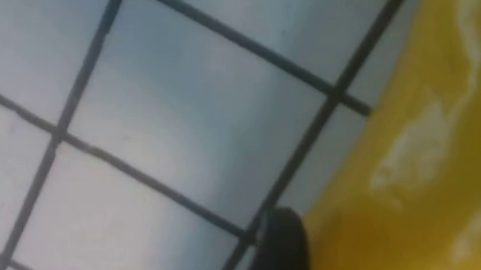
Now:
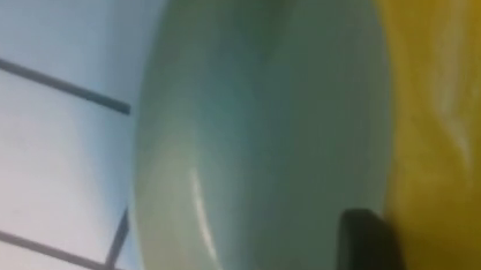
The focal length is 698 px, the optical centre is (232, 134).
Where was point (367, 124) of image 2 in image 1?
out of view
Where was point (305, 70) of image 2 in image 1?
out of view
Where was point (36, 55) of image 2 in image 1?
out of view
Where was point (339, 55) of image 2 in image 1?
out of view
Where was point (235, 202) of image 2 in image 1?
out of view
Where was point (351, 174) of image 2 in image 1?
out of view
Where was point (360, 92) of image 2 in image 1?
out of view
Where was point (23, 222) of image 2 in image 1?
out of view
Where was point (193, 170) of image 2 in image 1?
out of view
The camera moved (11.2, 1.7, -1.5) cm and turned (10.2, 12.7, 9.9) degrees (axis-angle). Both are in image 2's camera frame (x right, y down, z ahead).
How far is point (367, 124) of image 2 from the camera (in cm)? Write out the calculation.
Match in image 1: out of view, so can't triangulate
Depth by eye ~ 17.2 cm
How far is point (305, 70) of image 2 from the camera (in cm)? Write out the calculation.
Match in image 1: out of view, so can't triangulate
Depth by eye ~ 16.8 cm
